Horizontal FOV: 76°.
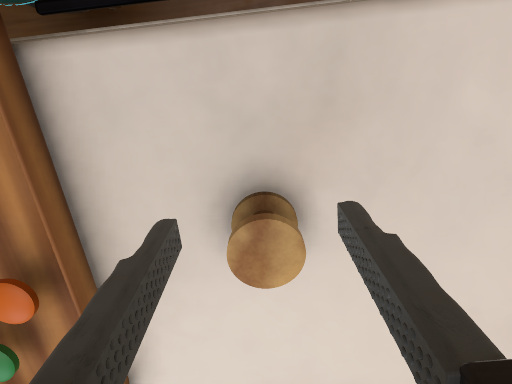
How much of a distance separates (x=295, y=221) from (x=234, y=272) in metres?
0.069

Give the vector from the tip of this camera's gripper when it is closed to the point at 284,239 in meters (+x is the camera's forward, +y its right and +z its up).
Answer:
(0.057, 0.019, -0.016)

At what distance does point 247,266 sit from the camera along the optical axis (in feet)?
0.759

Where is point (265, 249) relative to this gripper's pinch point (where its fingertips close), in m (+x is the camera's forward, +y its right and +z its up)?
(0.059, 0.006, -0.023)

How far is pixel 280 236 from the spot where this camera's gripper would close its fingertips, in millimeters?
60

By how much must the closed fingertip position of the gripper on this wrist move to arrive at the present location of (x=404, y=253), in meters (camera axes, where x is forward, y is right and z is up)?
(-0.055, 0.050, -0.004)

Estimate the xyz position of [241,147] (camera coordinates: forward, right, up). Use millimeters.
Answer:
(260, -12, 35)

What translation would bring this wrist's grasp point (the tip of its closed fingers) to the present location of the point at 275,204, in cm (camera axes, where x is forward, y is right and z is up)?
(9.7, 1.5, 0.7)

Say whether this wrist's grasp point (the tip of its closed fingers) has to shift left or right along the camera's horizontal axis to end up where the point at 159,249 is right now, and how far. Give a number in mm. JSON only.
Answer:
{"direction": "left", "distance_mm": 41}

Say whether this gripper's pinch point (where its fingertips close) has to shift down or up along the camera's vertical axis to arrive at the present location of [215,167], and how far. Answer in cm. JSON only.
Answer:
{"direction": "up", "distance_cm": 3.7}

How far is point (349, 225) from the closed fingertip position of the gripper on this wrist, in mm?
47

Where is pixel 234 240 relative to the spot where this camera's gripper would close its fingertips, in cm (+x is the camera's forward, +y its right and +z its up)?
(5.8, -1.6, -1.7)

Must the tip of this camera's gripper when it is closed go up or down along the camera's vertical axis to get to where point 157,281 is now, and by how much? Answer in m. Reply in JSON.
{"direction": "down", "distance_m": 0.018}

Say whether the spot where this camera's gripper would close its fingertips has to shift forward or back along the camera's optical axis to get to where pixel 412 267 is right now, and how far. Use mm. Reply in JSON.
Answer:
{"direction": "back", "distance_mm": 63}

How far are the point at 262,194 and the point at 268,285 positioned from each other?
72 millimetres

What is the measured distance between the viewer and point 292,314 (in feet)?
1.037

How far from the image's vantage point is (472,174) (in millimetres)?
268

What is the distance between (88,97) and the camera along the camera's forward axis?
247 millimetres

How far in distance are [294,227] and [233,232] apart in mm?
43

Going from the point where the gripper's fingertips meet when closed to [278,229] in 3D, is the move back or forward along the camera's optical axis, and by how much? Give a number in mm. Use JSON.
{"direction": "forward", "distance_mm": 55}
